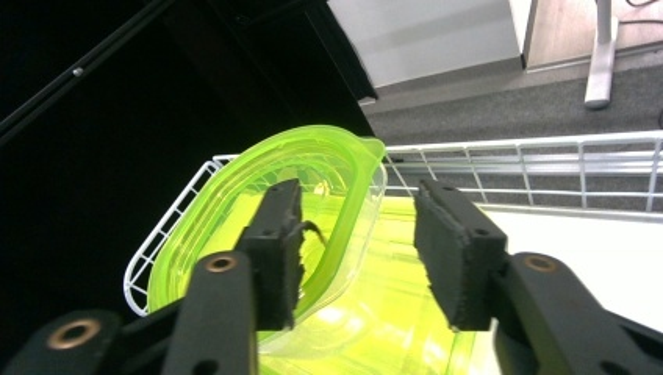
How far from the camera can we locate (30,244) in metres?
0.920

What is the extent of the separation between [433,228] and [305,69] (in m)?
1.307

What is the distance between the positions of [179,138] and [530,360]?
4.280ft

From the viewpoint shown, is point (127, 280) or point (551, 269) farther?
point (127, 280)

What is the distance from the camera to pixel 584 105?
124.4 cm

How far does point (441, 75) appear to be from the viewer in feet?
5.687

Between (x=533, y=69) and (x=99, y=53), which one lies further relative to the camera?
(x=533, y=69)

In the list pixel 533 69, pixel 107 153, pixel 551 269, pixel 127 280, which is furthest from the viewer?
pixel 533 69

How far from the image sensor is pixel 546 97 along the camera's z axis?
1352 mm

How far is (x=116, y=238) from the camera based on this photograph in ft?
3.543

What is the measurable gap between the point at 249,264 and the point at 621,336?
63 millimetres

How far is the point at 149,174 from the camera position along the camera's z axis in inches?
44.97

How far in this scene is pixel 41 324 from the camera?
95.7 centimetres

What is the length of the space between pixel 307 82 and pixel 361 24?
562 mm

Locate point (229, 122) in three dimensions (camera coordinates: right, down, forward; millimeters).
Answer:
(-405, -256, 1351)

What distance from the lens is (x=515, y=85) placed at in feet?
4.874

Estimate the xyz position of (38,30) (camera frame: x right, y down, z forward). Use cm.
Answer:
(-77.7, -41.7, 89.8)

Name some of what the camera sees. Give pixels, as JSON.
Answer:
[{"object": "container", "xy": [391, 328]}]
